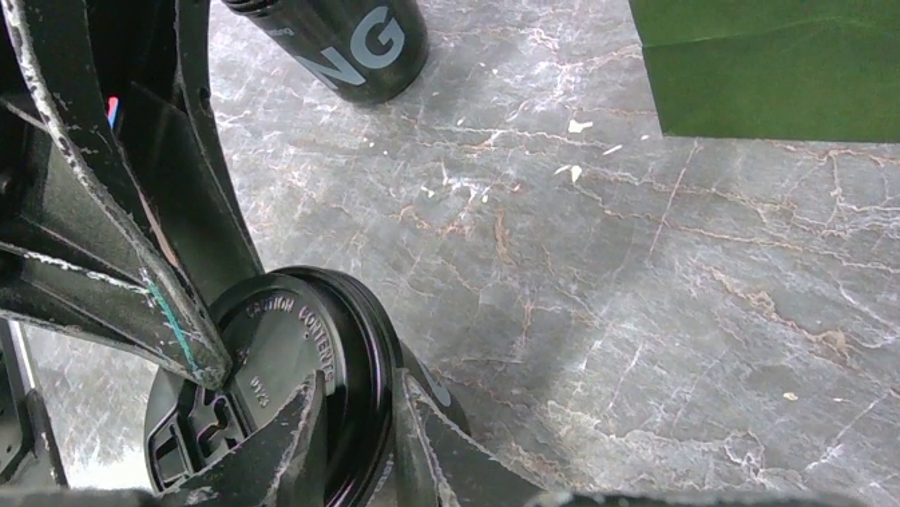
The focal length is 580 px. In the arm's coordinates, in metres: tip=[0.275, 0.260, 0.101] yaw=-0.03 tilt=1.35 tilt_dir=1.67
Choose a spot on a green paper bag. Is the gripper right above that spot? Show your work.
Green paper bag: at (805, 70)
Spot straight below the gripper: (365, 389)
Error right in the image ≈ 0.126 m
Error up in the image ≈ 0.100 m
Image right, in the arm's axes = (cos(yaw), sin(yaw)) = (cos(-0.03), sin(-0.03)) = (1.000, -0.030)
Image up, in the arm's axes = (-sin(yaw), cos(yaw)) = (0.030, 1.000)
Move = error right * image right + error up * image up = 0.126 * (1.000, -0.030) + 0.100 * (0.030, 1.000) = (0.129, 0.096) m
Target = tip + move = (0.275, 0.260) + (0.129, 0.096) = (0.404, 0.356) m
Distance to move = sqrt(0.129^2 + 0.096^2) = 0.161 m
Lined up (within 0.02 m)? 0.161 >= 0.02, so no
